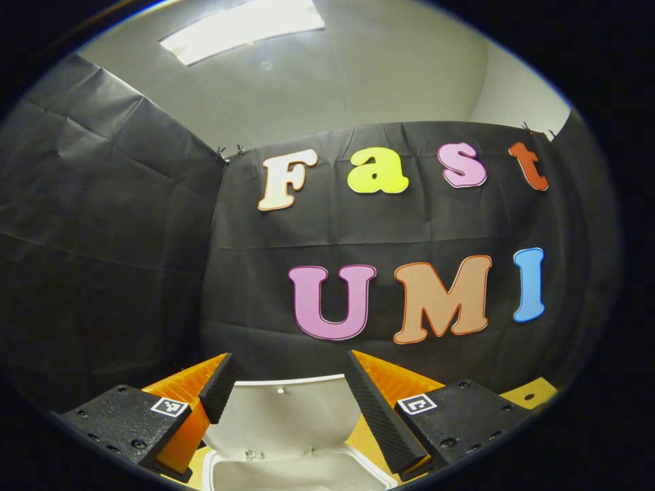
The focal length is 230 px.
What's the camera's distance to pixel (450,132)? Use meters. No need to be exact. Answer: The camera is 0.70 m from pixel (450,132).
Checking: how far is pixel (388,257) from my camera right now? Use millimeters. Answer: I'd say 661 mm.
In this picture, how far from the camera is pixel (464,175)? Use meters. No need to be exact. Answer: 0.64 m, roughly.
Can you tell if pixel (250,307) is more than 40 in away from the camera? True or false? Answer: false
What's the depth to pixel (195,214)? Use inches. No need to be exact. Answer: Approximately 31 in.
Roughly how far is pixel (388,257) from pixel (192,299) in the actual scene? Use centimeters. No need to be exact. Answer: ~77 cm
